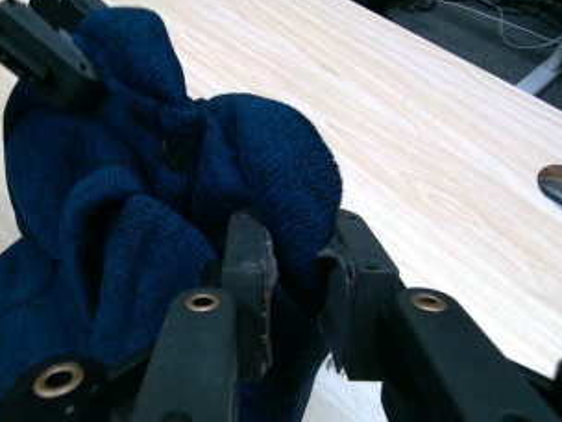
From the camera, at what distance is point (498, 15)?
5.483 feet

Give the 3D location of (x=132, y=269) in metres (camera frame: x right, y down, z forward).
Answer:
(-0.042, 0.016, 0.110)

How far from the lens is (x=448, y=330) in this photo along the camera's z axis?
64 mm

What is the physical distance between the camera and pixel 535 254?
0.280 m

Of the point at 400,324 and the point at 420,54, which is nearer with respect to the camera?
the point at 400,324

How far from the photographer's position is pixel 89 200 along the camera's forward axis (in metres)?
0.129

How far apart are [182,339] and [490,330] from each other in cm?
23.8

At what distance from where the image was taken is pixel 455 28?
5.229ft

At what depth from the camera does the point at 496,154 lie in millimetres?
331

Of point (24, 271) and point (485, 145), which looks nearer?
point (24, 271)

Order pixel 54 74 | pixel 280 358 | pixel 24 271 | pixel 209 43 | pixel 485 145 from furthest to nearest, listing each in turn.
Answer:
pixel 209 43 → pixel 485 145 → pixel 24 271 → pixel 54 74 → pixel 280 358

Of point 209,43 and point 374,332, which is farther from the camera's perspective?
point 209,43

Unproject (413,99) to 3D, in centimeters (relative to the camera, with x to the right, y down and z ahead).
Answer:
(11.6, -9.9, 36.3)

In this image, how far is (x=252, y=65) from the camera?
371 millimetres

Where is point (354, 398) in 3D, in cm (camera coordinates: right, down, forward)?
(3.9, 10.0, 21.6)

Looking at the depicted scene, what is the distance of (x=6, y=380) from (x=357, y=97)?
0.323 metres

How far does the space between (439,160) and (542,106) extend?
13.2 centimetres

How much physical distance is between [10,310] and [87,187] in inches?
5.37

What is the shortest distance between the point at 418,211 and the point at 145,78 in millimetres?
222

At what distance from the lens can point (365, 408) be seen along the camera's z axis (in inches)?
8.41

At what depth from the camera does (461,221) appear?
0.290m

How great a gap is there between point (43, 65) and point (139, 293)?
0.084 m

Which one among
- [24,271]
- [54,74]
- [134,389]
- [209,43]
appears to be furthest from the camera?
[209,43]
